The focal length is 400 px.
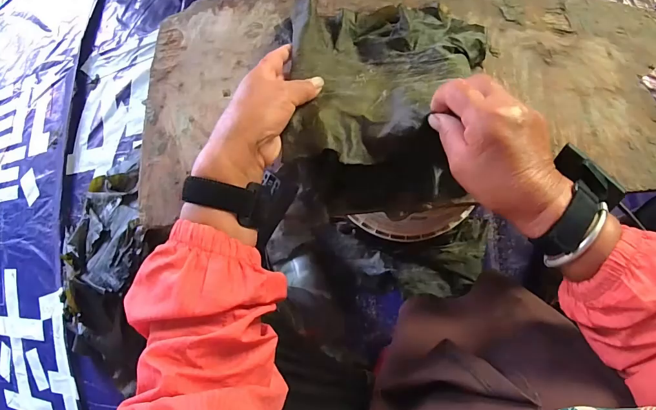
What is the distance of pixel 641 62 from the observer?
1.308 feet

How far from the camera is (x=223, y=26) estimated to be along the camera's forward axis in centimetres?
44.7

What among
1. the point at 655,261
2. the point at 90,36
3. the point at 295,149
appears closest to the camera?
the point at 655,261

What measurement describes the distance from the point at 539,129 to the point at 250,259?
0.793ft

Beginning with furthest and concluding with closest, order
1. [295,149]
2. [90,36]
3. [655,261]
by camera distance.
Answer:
1. [90,36]
2. [295,149]
3. [655,261]

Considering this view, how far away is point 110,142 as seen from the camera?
904 mm

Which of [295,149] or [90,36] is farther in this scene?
[90,36]

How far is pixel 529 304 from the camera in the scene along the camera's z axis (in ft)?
1.323

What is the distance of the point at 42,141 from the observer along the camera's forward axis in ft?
3.030

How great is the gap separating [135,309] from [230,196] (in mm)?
119

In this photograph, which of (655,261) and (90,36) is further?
(90,36)

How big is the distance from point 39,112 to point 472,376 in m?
1.270

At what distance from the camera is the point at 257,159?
1.056ft

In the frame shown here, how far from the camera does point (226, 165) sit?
0.995 feet

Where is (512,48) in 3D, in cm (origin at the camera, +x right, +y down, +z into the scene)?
(21.6, -19.1, 41.3)

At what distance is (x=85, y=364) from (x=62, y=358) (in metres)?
0.079

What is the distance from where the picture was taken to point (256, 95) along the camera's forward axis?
31.7 centimetres

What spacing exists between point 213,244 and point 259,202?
0.058 meters

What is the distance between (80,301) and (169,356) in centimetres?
58.8

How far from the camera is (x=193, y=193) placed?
30.2cm

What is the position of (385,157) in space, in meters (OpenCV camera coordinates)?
(0.054, -0.046, 0.375)

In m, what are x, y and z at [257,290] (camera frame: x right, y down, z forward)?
(-0.053, 0.062, 0.285)
